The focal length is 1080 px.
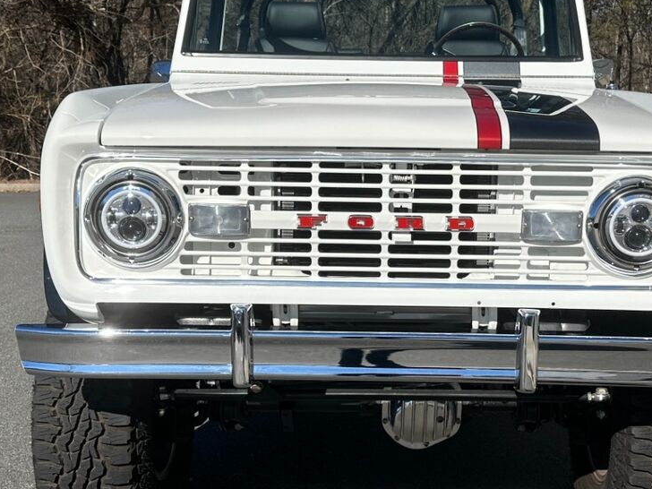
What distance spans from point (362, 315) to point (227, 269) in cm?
39

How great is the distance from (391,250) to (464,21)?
1.87 meters

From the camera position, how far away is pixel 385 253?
9.46 ft

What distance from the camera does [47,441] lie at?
3.16 m

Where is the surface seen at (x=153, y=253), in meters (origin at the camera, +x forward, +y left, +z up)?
(2.90, 0.46, -0.02)

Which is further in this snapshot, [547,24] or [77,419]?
[547,24]

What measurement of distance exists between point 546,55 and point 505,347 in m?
2.02

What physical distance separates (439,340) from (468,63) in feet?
6.09

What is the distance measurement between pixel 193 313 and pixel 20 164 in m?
20.2

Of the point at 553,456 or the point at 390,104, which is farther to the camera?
the point at 553,456

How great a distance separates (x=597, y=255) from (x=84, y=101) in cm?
158

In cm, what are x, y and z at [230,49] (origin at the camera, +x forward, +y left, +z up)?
(452, 40, 82)

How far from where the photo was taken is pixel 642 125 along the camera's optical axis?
2892 millimetres

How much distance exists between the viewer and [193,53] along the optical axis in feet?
14.7

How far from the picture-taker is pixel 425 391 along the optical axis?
9.36 feet

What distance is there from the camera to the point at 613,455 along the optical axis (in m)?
3.24

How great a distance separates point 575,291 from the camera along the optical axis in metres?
2.86

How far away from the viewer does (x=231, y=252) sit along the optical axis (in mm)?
2906

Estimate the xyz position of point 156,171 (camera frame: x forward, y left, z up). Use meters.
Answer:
(2.88, 0.45, 0.19)

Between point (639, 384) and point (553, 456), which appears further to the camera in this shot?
point (553, 456)

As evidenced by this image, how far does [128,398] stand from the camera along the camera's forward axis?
307cm
